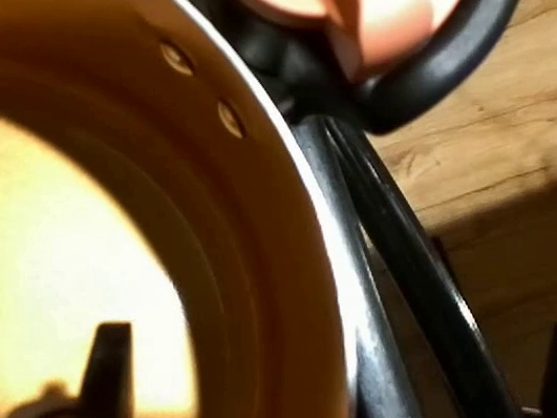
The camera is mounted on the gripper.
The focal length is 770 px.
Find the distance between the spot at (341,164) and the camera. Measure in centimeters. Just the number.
35.0
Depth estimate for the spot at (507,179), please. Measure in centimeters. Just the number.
126.3
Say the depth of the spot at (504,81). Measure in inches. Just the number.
51.1
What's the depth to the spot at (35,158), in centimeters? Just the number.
22.3
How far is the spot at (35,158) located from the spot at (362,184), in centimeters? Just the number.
17.5
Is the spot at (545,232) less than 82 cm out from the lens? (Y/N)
N
